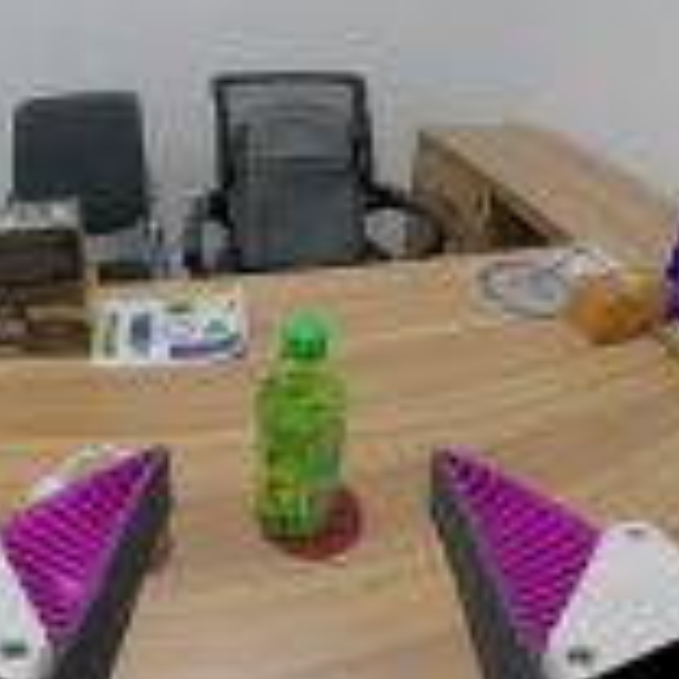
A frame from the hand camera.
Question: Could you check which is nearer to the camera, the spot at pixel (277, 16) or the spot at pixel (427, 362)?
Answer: spot at pixel (427, 362)

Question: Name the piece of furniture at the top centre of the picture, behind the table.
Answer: It is a black office chair with armrests and a mesh back.

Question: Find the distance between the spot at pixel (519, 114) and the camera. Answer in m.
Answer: 1.776

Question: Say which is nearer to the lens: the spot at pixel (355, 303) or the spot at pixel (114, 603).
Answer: spot at pixel (114, 603)

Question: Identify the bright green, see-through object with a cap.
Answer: A plastic drink bottle.

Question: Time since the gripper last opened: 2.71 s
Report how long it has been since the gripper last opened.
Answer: 2.71 s

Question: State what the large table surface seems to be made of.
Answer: It seems to be made of light brown wood or a wood-look laminate.

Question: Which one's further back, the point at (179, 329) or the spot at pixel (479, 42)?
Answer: spot at pixel (479, 42)

